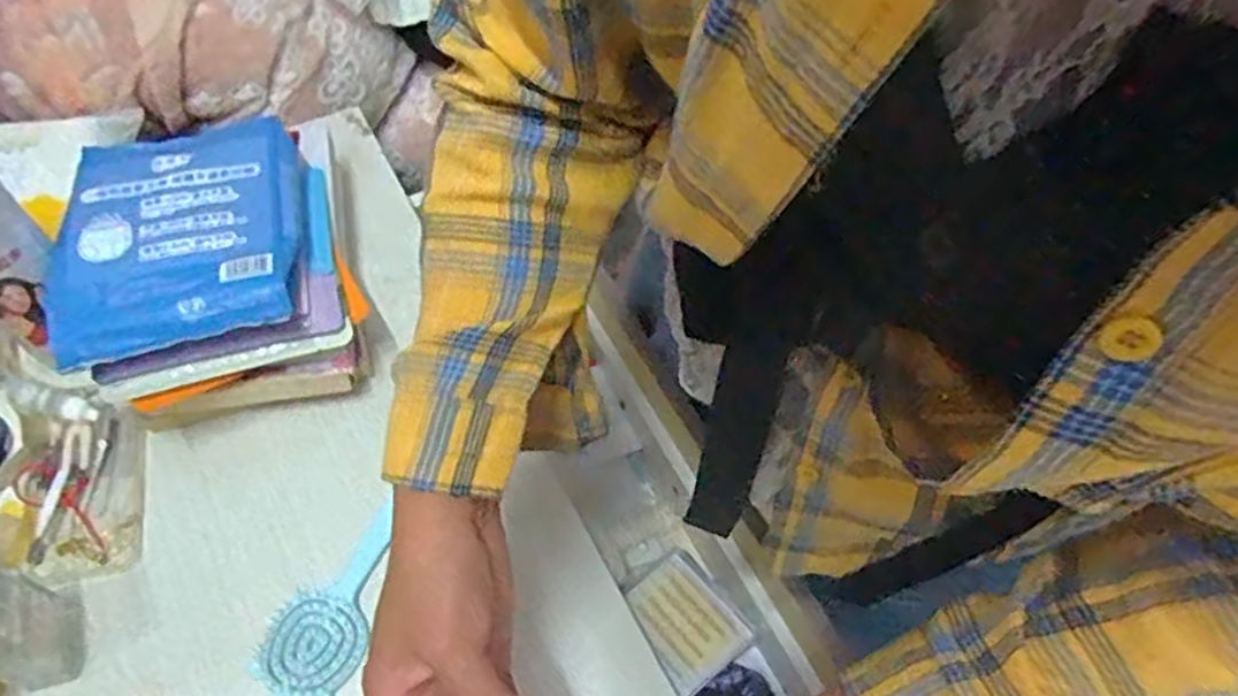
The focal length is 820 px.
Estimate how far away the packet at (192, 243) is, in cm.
57.3
